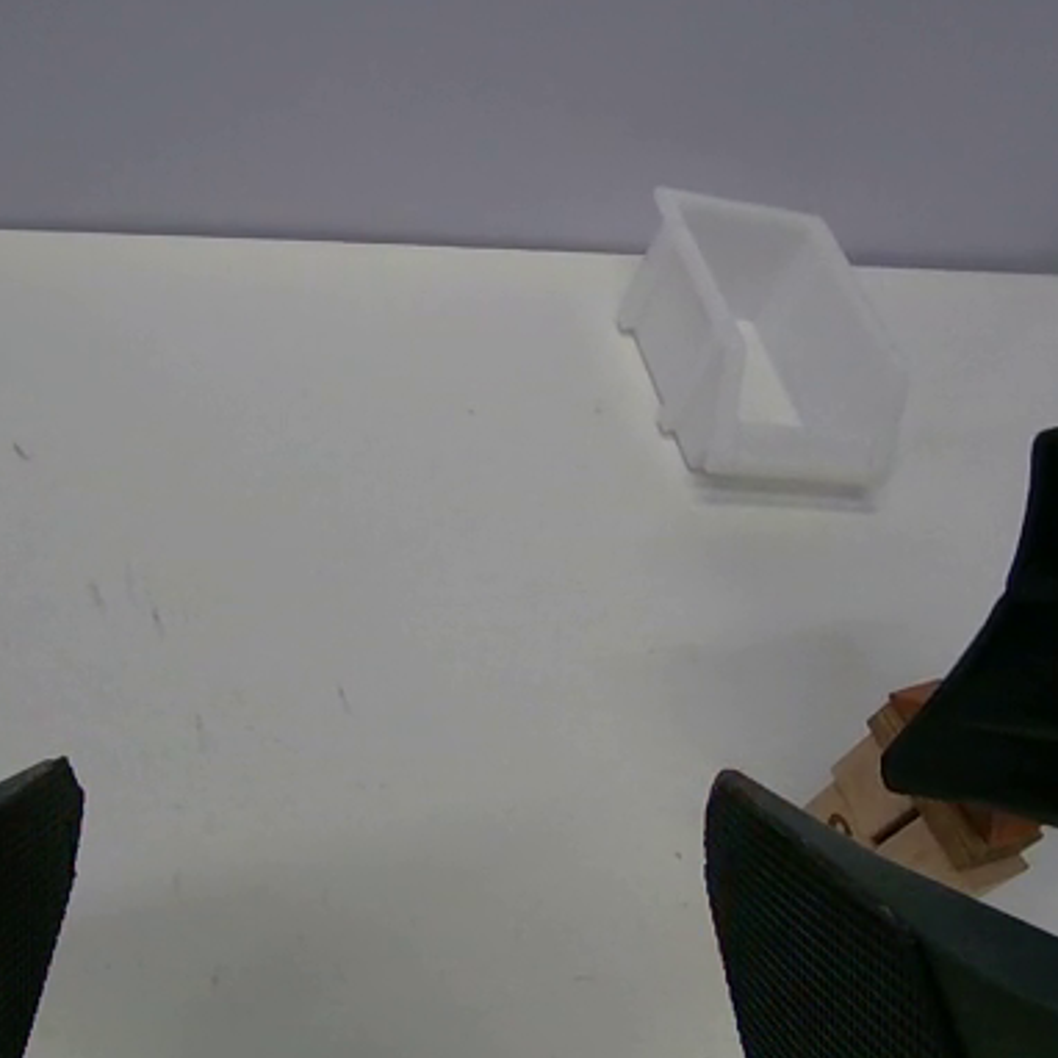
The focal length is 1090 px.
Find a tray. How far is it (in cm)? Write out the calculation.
Position in the image: (768, 339)
Endpoints: (620, 323), (900, 374)
Size in the image = √((900 - 620)² + (374 - 323)²) = 285 px
Real size ≈ 16.8 cm
Depth = focal length × real size / size in the image = 1090 × 16.8 / 285 = 64.3 cm
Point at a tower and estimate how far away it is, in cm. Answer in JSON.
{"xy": [973, 837], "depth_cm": 35.5}
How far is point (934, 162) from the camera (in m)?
0.752
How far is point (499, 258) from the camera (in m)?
0.689
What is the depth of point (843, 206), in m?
0.762
